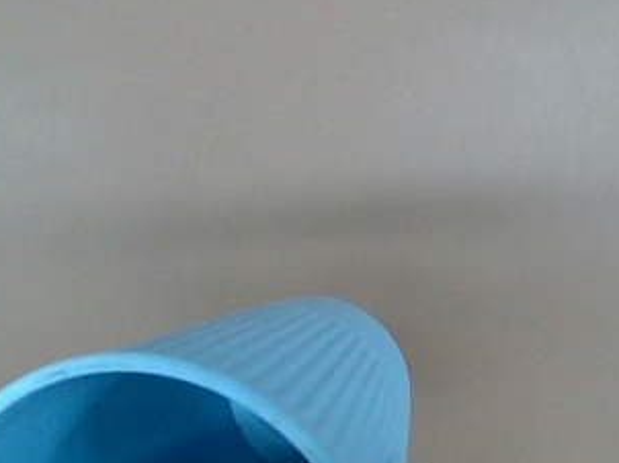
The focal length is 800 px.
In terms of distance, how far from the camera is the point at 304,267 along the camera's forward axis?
1.725 feet

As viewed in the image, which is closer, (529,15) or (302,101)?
(529,15)

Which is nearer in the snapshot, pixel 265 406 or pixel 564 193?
pixel 265 406

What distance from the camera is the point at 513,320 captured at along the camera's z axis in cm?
49.8

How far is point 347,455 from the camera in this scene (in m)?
0.143

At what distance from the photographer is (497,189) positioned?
49.0cm

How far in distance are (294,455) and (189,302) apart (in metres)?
0.314

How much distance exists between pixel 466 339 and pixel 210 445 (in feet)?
1.001

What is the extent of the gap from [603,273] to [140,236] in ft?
0.997

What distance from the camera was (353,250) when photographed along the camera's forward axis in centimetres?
51.7

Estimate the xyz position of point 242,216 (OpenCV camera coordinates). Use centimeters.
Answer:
(-4.2, -1.0, 53.1)

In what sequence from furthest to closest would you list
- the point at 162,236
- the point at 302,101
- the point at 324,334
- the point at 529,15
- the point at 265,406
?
1. the point at 162,236
2. the point at 302,101
3. the point at 529,15
4. the point at 324,334
5. the point at 265,406

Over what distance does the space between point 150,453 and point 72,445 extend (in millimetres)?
29

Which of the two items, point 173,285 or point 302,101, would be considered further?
point 173,285

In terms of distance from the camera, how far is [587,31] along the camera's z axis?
0.465 meters

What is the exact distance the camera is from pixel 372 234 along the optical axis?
0.513 m

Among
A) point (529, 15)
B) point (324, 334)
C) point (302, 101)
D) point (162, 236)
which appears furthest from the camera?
point (162, 236)

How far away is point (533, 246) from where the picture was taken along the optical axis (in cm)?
48.9

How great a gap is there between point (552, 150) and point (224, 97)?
212 millimetres

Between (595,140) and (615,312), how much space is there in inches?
4.34

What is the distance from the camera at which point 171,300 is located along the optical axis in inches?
21.67

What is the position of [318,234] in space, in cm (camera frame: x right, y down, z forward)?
(0.7, 0.2, 52.1)

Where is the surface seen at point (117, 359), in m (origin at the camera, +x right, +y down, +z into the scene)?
(-0.033, 0.022, 0.146)
